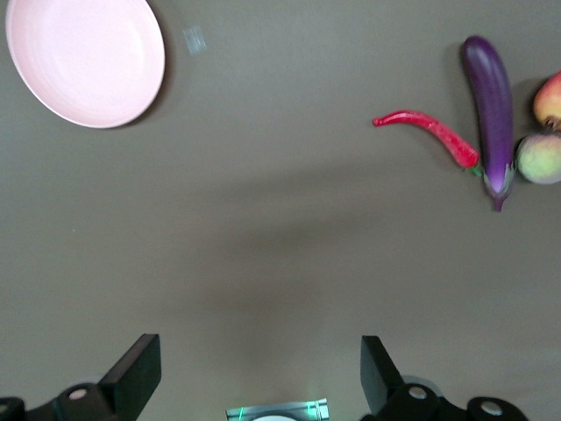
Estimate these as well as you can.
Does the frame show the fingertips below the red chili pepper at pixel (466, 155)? yes
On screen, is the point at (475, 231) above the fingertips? yes
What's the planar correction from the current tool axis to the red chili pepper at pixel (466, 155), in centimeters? 26.7cm right, then 11.7cm up
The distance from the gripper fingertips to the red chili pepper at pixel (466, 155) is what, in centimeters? 43.4cm
